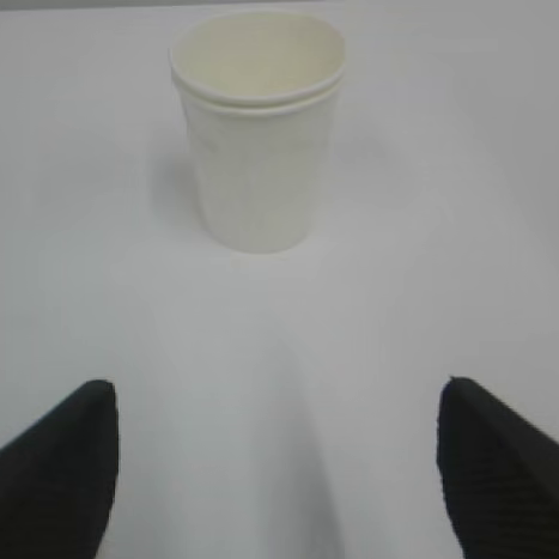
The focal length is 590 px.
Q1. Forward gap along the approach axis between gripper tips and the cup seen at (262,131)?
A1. approx. 11.5 cm

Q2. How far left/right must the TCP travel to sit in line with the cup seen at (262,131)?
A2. 0.5 cm to the left

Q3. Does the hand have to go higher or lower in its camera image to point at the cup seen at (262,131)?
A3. up

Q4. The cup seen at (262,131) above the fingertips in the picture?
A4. yes

